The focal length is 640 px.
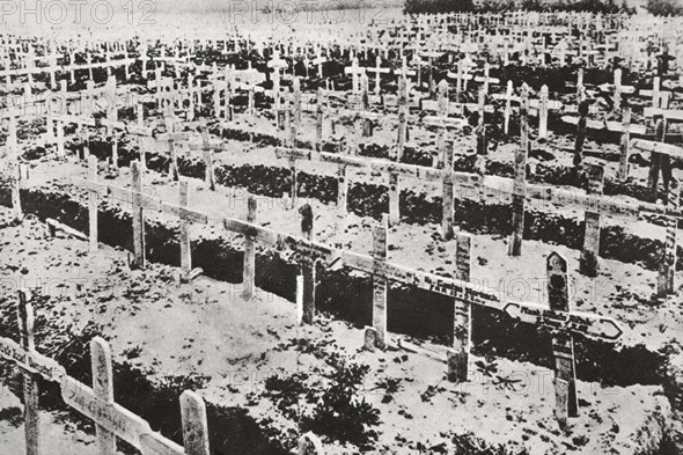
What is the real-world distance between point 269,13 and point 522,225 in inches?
333

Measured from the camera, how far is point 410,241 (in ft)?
30.4

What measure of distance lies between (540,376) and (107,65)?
2107 centimetres

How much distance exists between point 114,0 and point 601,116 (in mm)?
12063

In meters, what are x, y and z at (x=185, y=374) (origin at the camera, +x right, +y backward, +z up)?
(-1.54, -6.33, -1.46)

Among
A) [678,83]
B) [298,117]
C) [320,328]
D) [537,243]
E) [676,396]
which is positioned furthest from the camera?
[678,83]

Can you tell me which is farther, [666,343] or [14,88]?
[14,88]

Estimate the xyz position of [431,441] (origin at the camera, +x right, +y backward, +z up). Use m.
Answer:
(0.73, -5.19, -1.74)

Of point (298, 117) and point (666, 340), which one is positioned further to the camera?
point (298, 117)

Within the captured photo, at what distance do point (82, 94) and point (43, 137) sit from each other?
2.97 m

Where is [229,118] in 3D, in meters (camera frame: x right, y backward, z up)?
(-3.03, -17.36, 2.95)

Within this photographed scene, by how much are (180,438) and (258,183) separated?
7203 millimetres

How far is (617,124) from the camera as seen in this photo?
37.4 feet

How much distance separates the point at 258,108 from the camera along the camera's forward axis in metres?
19.1

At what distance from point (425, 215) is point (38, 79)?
52.1 feet

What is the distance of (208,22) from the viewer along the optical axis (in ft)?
78.8

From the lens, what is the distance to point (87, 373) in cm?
659

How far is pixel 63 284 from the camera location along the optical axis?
8.45 m

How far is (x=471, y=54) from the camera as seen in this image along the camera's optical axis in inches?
1033

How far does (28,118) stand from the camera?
15459 millimetres

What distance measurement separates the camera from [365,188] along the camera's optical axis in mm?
11595

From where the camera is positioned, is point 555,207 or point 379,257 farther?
point 555,207

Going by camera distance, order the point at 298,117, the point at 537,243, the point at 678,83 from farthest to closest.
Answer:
the point at 678,83, the point at 298,117, the point at 537,243
